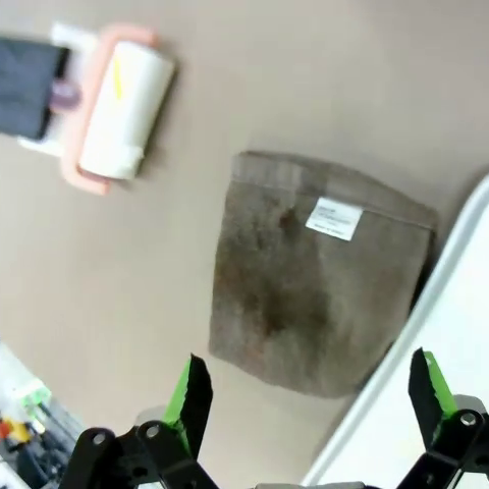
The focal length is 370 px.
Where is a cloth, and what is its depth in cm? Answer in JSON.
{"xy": [311, 305], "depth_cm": 25.9}
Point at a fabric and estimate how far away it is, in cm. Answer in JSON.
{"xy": [16, 68], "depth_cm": 21.7}
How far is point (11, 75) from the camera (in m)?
0.217
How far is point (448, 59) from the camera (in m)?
0.229
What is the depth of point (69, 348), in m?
0.378
